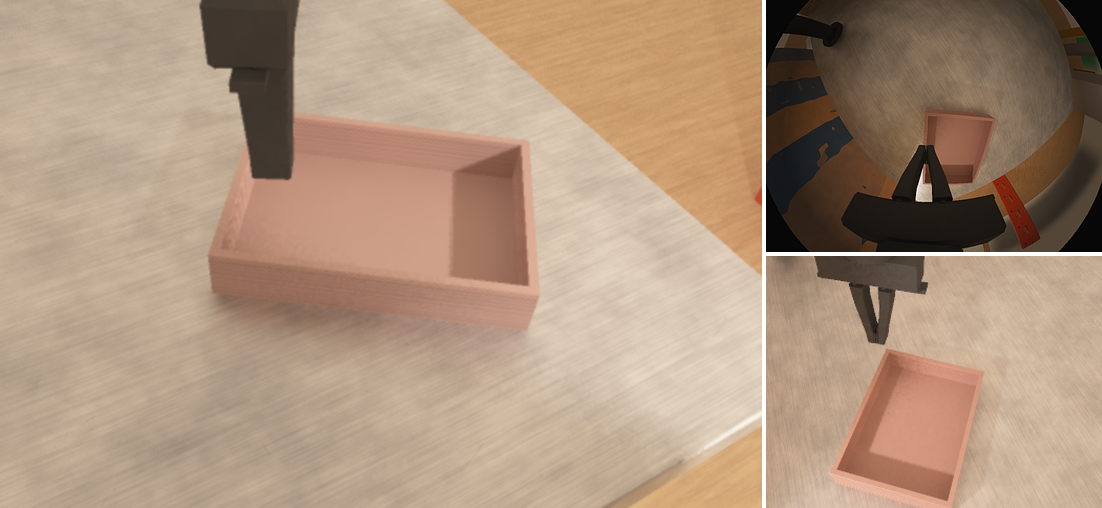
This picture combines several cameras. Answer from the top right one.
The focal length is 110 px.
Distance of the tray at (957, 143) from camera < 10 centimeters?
no
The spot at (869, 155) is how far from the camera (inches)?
Estimated at 12.2 inches.
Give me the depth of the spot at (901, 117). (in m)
That's 0.266 meters.
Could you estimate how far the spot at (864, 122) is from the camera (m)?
It's roughly 0.271 meters from the lens.
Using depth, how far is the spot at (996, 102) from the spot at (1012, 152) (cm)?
Close to 19.9 centimeters.
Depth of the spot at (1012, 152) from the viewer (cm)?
Close to 31.2 centimeters.
